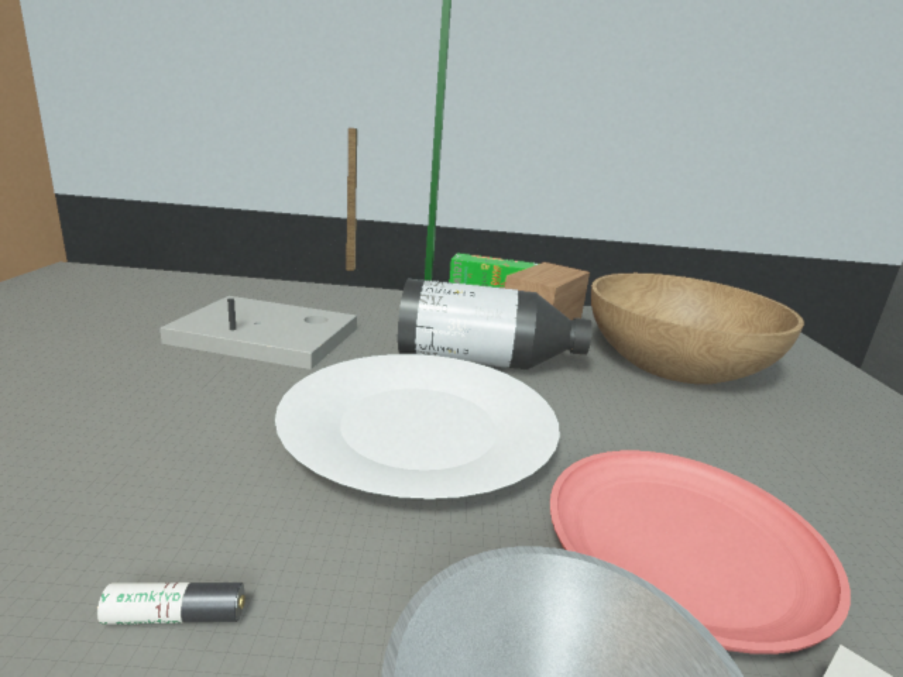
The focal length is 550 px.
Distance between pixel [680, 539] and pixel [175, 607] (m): 0.233
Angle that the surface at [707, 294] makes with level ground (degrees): 80
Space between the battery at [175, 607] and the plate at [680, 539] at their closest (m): 0.140
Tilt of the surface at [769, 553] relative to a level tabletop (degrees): 0
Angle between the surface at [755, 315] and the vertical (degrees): 16
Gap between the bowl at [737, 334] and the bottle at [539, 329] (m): 0.015
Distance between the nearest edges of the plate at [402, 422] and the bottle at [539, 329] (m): 0.005
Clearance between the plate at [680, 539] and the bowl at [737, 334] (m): 0.115
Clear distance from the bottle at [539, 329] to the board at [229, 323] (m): 0.054
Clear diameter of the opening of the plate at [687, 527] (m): 0.129
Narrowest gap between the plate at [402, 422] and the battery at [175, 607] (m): 0.068
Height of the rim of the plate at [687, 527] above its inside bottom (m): 0.010
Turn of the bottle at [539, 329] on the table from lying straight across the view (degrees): 6
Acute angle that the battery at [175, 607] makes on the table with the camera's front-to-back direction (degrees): 83
